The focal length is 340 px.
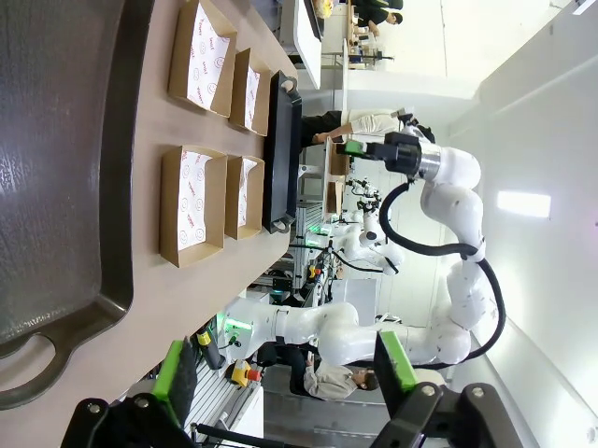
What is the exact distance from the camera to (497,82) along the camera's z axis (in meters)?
3.099

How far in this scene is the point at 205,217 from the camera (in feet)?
1.634

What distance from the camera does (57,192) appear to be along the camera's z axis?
8.88 inches

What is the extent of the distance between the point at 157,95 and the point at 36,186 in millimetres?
200

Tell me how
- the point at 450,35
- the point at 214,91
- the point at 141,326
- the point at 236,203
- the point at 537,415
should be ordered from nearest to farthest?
the point at 141,326, the point at 214,91, the point at 236,203, the point at 537,415, the point at 450,35

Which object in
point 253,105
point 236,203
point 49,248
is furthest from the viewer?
point 253,105

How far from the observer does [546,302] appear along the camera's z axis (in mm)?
2210

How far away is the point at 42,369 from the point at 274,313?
824mm

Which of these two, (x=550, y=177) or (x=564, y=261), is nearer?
(x=564, y=261)

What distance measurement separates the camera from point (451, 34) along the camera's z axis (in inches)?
137.37

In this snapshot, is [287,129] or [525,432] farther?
[525,432]

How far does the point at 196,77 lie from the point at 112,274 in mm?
298

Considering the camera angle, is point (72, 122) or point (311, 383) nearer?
point (72, 122)

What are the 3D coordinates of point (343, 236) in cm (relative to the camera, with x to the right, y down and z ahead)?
(41.4, 4.7, 275.8)

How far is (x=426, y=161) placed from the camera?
68.0 centimetres

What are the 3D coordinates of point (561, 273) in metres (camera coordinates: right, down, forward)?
(2.092, 0.329, 2.045)

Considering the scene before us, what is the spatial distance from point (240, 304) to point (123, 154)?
803mm

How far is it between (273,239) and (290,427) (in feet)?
11.424

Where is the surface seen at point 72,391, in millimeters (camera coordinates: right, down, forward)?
(-203, 148, 241)

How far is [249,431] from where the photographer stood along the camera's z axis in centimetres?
109.5

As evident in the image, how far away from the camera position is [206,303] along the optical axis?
21.59 inches

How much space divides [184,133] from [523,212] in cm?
325.4

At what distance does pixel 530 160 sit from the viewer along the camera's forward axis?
256.1 cm
